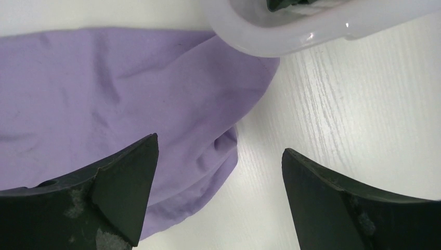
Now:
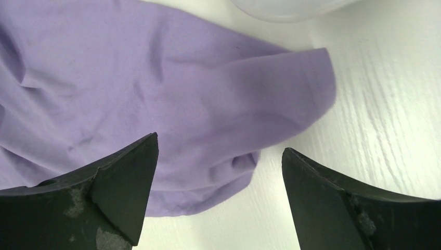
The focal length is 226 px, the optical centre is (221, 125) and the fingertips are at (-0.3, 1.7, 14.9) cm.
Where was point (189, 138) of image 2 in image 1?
[167, 142]
